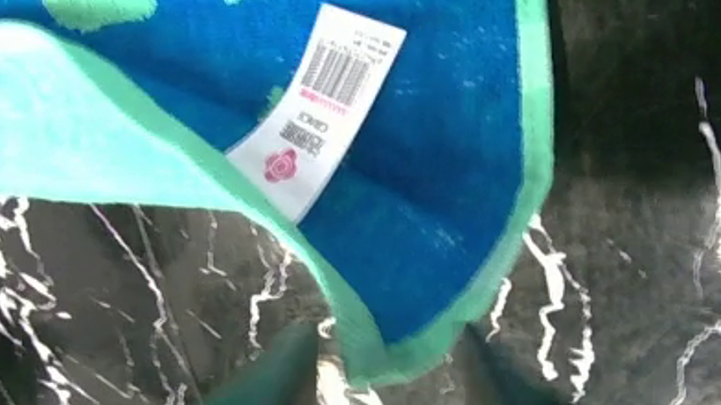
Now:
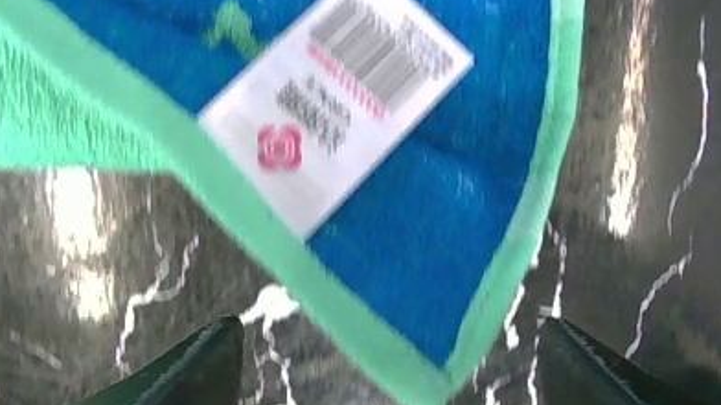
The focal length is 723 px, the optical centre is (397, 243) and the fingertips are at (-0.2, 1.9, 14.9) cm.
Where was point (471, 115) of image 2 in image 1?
[459, 176]
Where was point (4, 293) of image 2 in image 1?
[181, 284]
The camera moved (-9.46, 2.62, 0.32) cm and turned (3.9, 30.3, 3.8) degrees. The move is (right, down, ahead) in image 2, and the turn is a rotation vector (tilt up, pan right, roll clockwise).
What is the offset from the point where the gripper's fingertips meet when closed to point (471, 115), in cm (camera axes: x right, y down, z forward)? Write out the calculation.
Same point in image 1: (459, 176)
Lens distortion: small
Corrected for the turn = (459, 176) rotated by (-3.9, -30.3, -3.8) degrees = (51, 232)
Parallax in x = 51 - 471 = -420 px
Pixels from centre = 51 - 397 = -346 px
Depth = (focal length · move right - pixels from centre · move ahead) / parallax = (723 · (-9.46) - (-346) · 0.32) / (-420) = (-6839.58 - (-110.72)) / (-420) = -6728.86 / (-420) = 16.0 cm
Right of the camera = (x - centre x) · depth / focal length = (471 - 397) · 16.0 / 723 = 1.6 cm
Down from the camera = (y - centre y) · depth / focal length = (115 - 243) · 16.0 / 723 = -2.8 cm
From the fingertips = (right, down, depth) - fingertips = (1.6, -2.8, 16.0) - (-0.2, 1.9, 14.9) = (1.8, -4.7, 1.1) cm
Between the fingers? no
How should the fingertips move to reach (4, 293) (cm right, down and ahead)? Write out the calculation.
Same point in image 1: (181, 284)
Lens distortion: small
Corrected for the turn = (181, 284) rotated by (-3.9, -30.3, -3.8) degrees = (-374, 398)
Parallax in x = -374 - 4 = -378 px
Pixels from centre = -374 - 397 = -771 px
Depth = (focal length · move right - pixels from centre · move ahead) / parallax = (723 · (-9.46) - (-771) · 0.32) / (-378) = (-6839.58 - (-246.72)) / (-378) = -6592.86 / (-378) = 17.4 cm
Right of the camera = (x - centre x) · depth / focal length = (4 - 397) · 17.4 / 723 = -9.5 cm
Down from the camera = (y - centre y) · depth / focal length = (293 - 243) · 17.4 / 723 = 1.2 cm
From the fingertips = (right, down, depth) - fingertips = (-9.5, 1.2, 17.4) - (-0.2, 1.9, 14.9) = (-9.3, -0.7, 2.5) cm
Between the fingers? no
